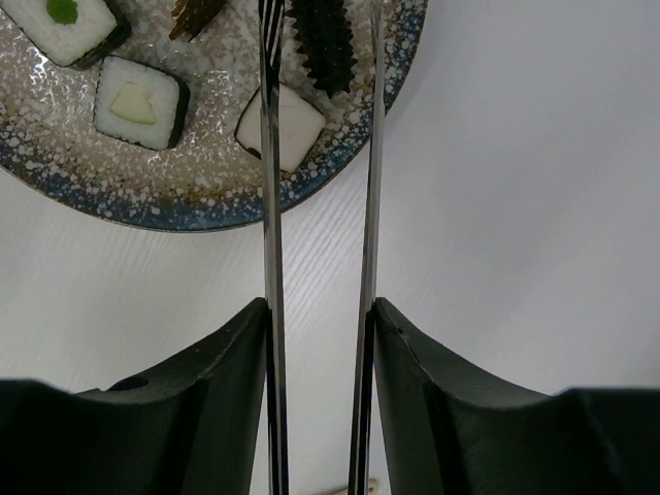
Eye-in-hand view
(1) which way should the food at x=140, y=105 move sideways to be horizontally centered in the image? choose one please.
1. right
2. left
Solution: 1. right
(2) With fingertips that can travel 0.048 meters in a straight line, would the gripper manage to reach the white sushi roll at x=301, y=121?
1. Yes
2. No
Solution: 2. No
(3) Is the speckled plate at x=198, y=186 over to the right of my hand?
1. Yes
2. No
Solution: 2. No
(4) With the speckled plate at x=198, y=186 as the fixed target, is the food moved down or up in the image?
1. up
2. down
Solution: 2. down
